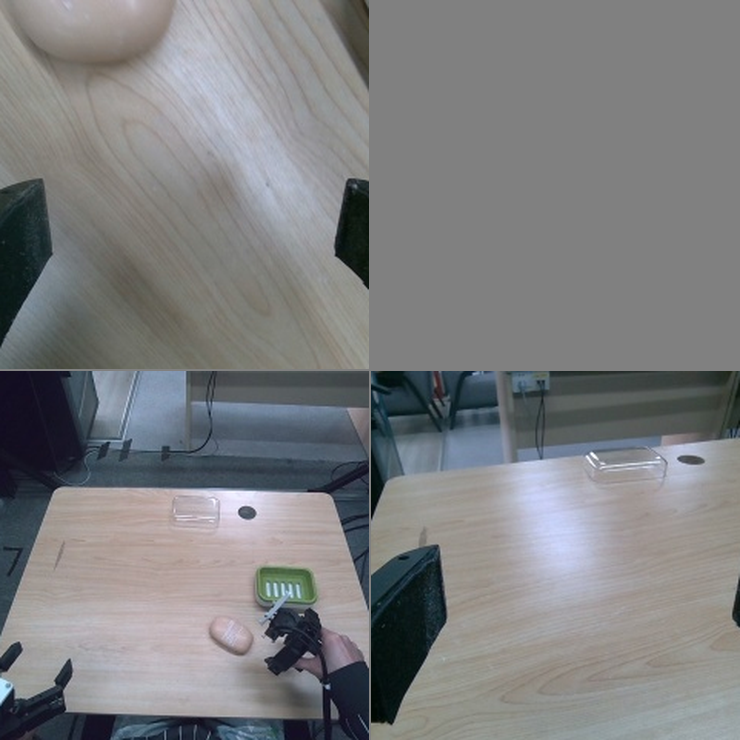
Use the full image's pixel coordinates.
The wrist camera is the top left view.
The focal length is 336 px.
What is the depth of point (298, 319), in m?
0.151
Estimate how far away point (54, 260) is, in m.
0.133
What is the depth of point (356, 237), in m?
0.087
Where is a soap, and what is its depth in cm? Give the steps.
Pixel: (86, 27)
Edge pixels: (25, 31), (165, 31)
Size in pixels = 165 - 25 = 140 px
Real size ≈ 4.8 cm
Distance = focal length * real size / size in pixels = 336 * 4.8 / 140 = 11.5 cm
